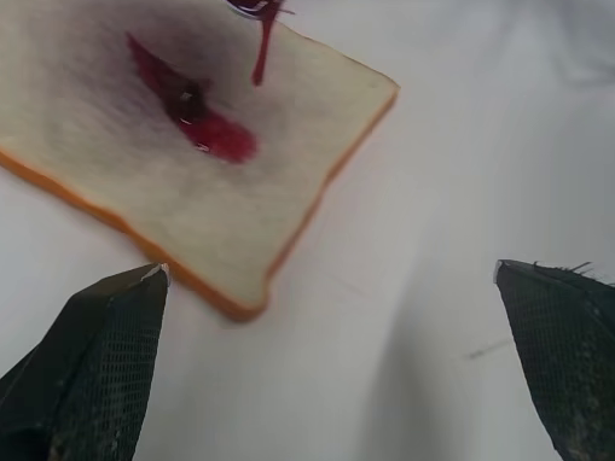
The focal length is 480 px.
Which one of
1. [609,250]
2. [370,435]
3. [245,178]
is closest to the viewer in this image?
[370,435]

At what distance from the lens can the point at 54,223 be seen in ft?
0.40

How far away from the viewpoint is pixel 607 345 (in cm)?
6.7

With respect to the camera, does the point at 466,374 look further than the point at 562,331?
Yes

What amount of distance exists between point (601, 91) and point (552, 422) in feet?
0.68

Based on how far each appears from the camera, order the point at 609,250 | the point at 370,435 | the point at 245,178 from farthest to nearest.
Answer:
the point at 609,250
the point at 245,178
the point at 370,435

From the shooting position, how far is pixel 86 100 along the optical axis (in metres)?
0.14

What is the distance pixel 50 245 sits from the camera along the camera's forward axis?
119mm

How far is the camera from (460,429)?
122 mm

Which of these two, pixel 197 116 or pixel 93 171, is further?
pixel 197 116

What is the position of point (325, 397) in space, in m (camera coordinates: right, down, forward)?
(0.004, 0.042, 0.117)

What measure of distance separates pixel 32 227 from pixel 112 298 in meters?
0.06

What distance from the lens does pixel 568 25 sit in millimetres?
259

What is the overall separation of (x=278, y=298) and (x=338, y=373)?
25mm

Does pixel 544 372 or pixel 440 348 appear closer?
pixel 544 372

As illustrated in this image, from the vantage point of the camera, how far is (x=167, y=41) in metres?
0.16

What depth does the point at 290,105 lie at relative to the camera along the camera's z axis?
0.514 ft

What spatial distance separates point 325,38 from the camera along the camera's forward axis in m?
0.20

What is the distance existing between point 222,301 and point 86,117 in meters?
0.07

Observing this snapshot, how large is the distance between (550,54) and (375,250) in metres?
0.17

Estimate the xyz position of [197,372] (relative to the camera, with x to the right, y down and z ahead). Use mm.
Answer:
(-26, 34, 111)

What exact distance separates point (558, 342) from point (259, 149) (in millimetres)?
95

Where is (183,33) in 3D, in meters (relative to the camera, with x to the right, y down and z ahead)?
(-0.042, -0.067, 0.161)
